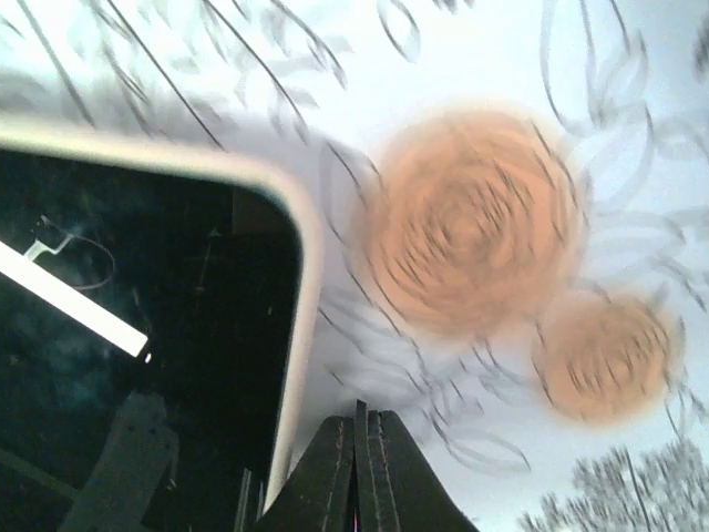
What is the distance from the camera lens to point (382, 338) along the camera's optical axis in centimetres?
8.8

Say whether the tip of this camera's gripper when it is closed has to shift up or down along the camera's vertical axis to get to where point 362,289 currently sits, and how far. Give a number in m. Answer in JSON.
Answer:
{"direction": "up", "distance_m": 0.031}

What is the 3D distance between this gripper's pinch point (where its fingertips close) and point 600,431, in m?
0.051

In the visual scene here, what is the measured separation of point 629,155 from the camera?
81 mm

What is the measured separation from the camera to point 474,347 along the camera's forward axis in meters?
0.091

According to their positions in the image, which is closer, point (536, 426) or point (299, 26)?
point (299, 26)

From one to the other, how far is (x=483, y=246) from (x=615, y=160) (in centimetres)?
2.6

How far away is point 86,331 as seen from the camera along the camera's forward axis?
7.9 centimetres

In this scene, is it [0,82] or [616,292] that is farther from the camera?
[616,292]

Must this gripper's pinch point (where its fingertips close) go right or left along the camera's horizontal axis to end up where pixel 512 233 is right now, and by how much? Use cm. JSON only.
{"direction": "right", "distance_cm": 2.6}

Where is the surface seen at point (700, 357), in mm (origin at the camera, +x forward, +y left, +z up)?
(96, -71, -19)

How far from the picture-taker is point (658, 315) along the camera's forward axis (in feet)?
0.301

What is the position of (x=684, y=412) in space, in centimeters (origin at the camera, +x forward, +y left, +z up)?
(10.0, -7.0, -3.1)

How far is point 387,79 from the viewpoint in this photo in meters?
0.074

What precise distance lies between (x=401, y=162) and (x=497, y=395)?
1.99 inches

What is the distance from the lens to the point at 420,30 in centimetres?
7.2

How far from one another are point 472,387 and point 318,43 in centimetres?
6.8

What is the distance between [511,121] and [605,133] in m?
0.017

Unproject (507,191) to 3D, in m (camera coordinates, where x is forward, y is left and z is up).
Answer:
(0.081, -0.026, 0.013)

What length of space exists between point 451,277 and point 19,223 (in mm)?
71

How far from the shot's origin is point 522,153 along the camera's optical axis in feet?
0.260

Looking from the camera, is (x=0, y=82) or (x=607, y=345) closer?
(x=0, y=82)

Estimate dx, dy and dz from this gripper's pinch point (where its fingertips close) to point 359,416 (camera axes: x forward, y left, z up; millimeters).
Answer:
(-4, 1, 6)

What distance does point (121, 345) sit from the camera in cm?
8.0
